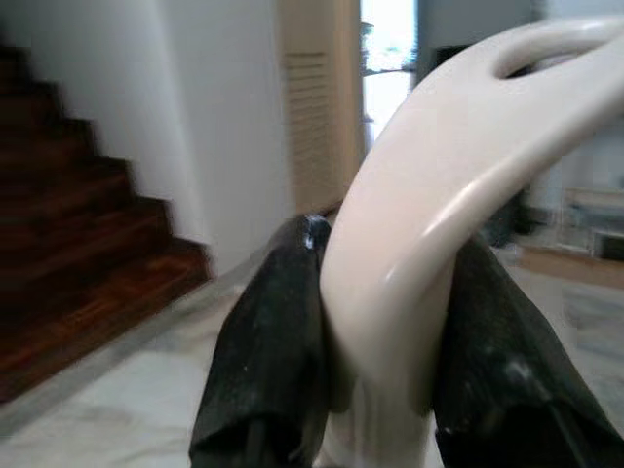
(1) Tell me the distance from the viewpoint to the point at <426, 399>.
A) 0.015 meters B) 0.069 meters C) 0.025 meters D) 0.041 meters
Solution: B)
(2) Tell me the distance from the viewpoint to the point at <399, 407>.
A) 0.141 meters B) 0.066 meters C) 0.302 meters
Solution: B)
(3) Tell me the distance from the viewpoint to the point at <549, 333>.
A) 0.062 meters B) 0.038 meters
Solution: A)
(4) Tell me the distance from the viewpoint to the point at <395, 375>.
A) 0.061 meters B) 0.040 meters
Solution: A)
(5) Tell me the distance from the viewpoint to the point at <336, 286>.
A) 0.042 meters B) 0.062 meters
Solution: B)
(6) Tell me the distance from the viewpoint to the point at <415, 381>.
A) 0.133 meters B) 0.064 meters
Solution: B)
